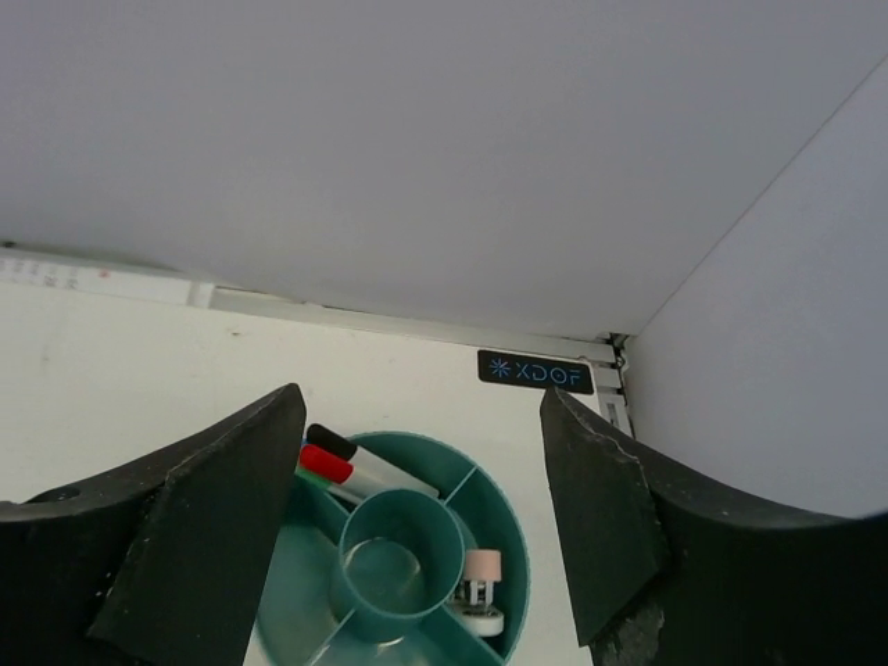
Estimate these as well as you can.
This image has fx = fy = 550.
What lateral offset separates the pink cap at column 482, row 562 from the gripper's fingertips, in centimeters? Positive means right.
2.7
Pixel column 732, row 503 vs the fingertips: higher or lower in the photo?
lower
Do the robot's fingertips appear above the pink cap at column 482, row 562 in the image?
yes
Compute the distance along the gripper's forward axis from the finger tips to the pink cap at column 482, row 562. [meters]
0.011
